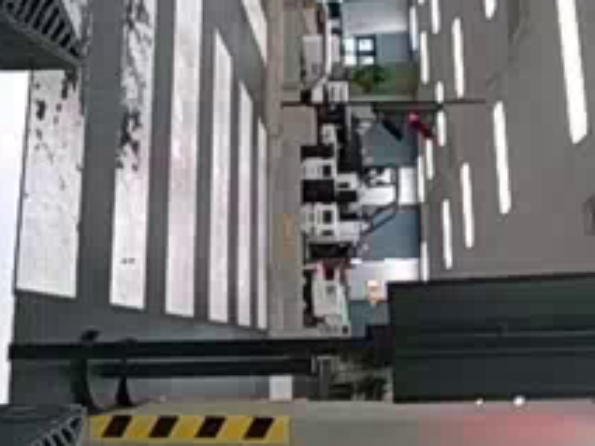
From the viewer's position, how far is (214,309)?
4.46m

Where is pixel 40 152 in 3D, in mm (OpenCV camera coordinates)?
(-893, -244, 2125)

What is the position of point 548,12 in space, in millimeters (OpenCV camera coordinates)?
(1989, -1671, 4818)

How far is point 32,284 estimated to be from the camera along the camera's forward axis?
2038mm

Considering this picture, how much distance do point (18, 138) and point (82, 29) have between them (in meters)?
2.03

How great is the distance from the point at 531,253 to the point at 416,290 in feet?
12.16

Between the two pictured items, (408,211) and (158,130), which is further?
(408,211)

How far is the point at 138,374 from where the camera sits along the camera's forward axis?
2.56m

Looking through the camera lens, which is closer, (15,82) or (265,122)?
(15,82)

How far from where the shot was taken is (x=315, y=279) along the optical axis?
8002 mm

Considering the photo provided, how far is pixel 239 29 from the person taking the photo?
18.347ft

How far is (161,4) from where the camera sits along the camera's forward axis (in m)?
3.47

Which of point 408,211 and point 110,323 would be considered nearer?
point 110,323

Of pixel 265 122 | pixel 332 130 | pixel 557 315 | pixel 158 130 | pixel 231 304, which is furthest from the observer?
pixel 332 130

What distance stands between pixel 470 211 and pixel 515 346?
5342 mm

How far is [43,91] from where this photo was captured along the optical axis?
2.15 meters

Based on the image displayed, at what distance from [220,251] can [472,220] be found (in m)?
3.26

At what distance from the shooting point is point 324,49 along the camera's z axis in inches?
308.49

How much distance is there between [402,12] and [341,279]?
3.58 meters

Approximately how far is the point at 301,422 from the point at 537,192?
3.50 meters

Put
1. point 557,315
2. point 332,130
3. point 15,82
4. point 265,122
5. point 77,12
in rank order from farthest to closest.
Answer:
point 332,130, point 265,122, point 77,12, point 557,315, point 15,82

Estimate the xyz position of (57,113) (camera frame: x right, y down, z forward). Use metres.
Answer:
(-0.885, -0.404, 2.255)

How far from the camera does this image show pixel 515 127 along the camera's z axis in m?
5.54
